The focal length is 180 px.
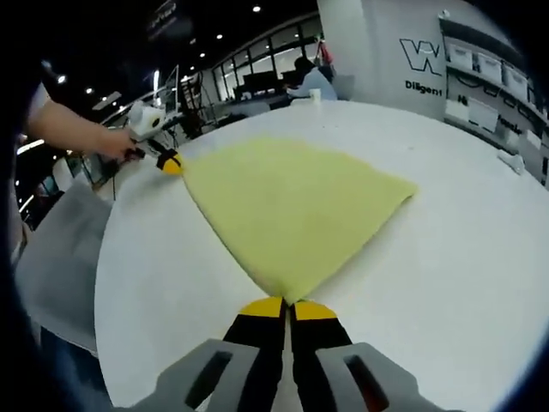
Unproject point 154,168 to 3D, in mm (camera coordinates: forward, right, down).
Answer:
(470, -421, -150)

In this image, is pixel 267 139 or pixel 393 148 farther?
pixel 267 139

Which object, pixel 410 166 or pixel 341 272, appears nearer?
pixel 341 272

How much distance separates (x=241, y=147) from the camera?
40.4 cm

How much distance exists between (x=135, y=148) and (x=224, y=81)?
6738 millimetres

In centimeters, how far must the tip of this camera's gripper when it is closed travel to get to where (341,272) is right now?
3.6

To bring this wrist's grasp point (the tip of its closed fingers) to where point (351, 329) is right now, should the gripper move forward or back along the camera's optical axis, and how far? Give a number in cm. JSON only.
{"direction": "back", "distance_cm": 2.9}

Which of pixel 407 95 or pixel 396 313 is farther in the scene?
pixel 407 95

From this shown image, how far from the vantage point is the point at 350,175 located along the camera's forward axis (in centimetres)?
22.3

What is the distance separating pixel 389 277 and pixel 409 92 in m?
2.615

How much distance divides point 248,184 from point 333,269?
0.172 metres

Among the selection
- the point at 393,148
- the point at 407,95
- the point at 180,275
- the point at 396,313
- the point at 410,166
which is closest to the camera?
the point at 396,313

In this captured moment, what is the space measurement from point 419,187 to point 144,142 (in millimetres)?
502

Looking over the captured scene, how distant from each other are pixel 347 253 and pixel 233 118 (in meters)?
2.875

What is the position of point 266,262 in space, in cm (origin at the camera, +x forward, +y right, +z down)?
(14.6, -1.4, 3.9)

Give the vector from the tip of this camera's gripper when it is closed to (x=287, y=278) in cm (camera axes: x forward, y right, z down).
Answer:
(0.2, -0.8, -0.8)

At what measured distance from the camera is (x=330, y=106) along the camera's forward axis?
74.5cm

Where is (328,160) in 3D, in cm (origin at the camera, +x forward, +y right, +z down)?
(26.4, 6.8, -8.2)

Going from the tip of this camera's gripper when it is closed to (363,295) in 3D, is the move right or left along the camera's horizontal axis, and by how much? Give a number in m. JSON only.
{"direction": "right", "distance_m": 0.047}

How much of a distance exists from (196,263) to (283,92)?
8.316 ft

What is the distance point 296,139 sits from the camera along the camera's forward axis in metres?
0.383

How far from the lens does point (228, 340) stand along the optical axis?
0.198 ft

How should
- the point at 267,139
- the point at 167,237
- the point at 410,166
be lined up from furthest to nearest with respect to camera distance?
the point at 267,139, the point at 410,166, the point at 167,237

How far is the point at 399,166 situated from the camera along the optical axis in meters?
0.241

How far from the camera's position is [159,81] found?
3.633m

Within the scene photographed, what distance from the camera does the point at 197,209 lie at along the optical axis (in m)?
0.234

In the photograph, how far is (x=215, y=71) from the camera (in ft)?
15.077
